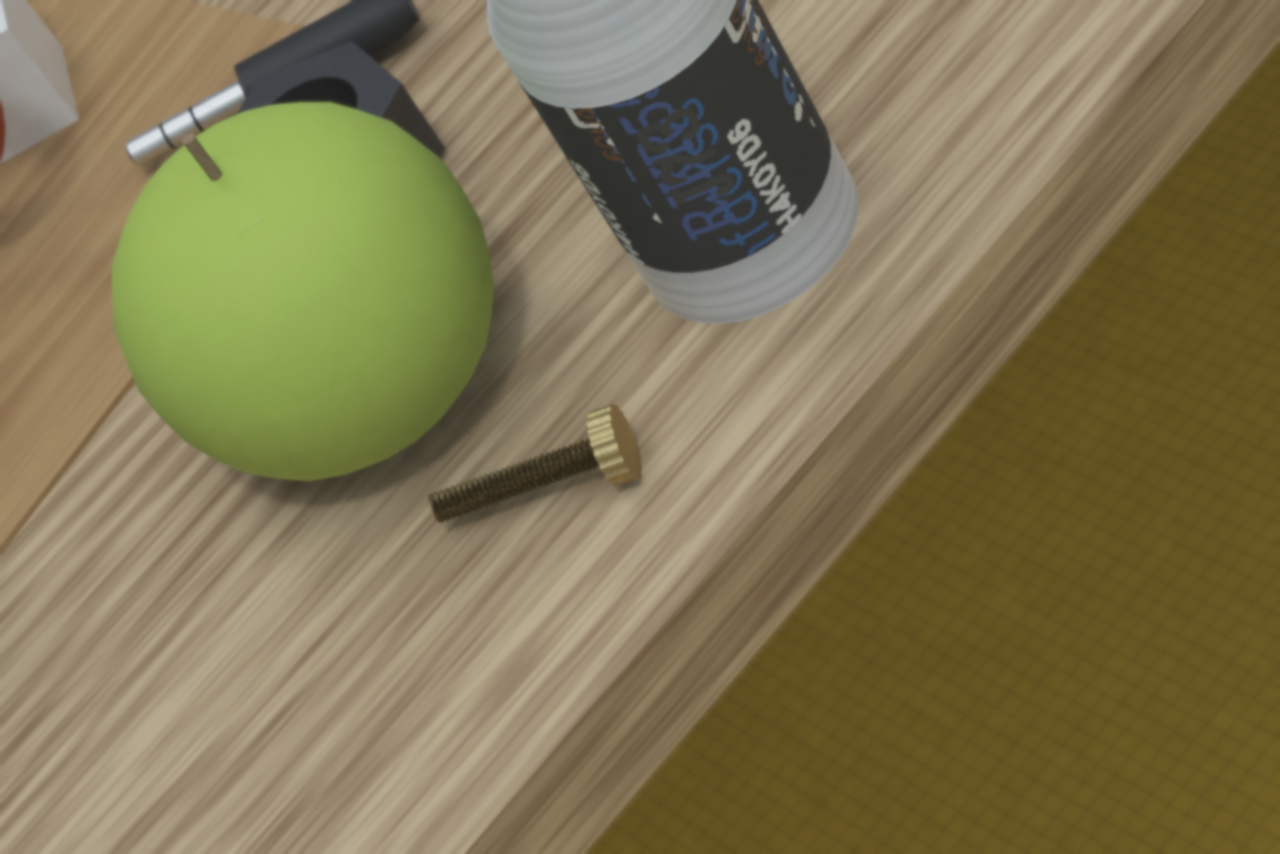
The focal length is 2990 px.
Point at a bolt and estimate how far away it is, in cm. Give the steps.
Location: (544, 470)
Opposite edges: (430, 510), (634, 437)
Span in the image = sqrt((634 - 430)**2 + (510 - 437)**2) = 217 px
True span ~ 4.0 cm
Depth = focal length * true span / span in the image = 2990 * 4.0 / 217 = 55.1 cm
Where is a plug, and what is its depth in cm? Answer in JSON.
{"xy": [304, 43], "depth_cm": 64.4}
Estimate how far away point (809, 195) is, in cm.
54.6
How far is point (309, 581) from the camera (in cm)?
56.3
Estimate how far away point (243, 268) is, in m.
0.53
